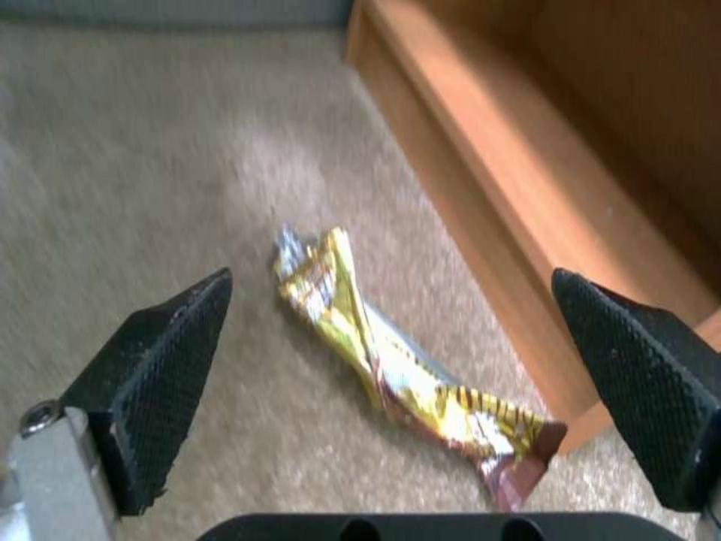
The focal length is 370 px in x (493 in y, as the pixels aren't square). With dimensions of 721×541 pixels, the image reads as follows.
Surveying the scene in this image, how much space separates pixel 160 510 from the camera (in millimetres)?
230
